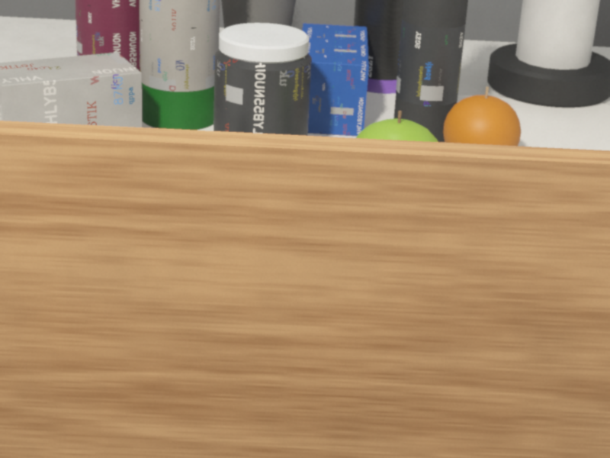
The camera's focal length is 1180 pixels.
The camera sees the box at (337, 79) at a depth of 113cm.
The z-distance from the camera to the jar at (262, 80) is 100cm.
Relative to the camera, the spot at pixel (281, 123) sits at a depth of 102cm.
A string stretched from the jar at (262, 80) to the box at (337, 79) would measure 14cm.
